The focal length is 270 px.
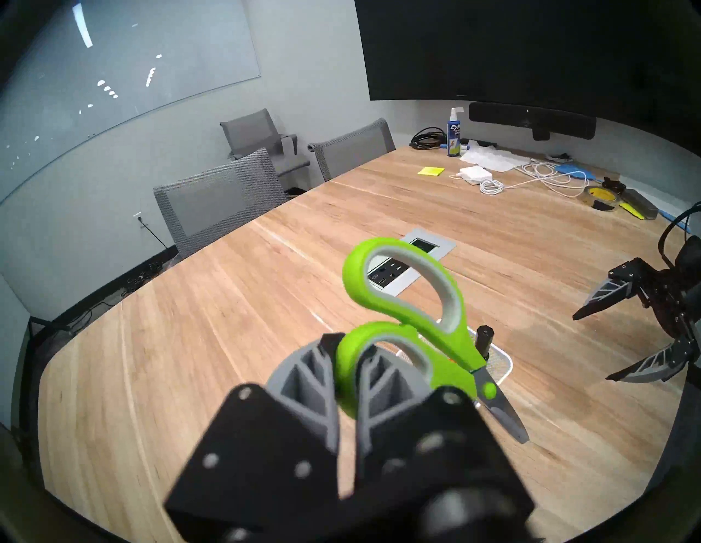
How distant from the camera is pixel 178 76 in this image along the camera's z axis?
1.745 m

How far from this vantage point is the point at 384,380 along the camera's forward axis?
0.087 meters

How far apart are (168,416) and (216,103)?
8.045 feet

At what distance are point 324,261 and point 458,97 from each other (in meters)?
0.910

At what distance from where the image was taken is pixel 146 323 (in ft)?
1.865

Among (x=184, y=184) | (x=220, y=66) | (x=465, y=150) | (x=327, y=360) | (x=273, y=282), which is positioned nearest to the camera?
(x=327, y=360)

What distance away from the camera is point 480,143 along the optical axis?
1.121m

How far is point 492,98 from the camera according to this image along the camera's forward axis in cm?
89.4

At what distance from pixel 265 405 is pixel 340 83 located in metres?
1.912

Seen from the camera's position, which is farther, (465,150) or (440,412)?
(465,150)

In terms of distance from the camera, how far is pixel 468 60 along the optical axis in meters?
0.872

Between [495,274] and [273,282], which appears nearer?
[495,274]

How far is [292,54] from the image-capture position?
1.724 meters

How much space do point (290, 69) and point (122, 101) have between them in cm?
129.2

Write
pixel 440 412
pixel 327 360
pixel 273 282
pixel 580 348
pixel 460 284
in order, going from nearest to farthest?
pixel 440 412 < pixel 327 360 < pixel 580 348 < pixel 460 284 < pixel 273 282

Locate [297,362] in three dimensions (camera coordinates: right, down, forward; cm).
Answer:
(-1.9, 3.3, 9.4)

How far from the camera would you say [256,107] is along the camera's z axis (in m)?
2.242

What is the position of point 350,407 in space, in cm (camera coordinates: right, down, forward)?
(0.0, 5.3, 9.9)

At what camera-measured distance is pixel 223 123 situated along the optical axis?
2040mm

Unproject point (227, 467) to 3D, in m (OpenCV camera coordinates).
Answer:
(-0.027, 0.044, 0.052)

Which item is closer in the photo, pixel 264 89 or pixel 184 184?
pixel 184 184

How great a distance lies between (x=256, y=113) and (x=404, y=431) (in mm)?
2645

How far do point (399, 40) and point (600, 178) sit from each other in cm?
96.8
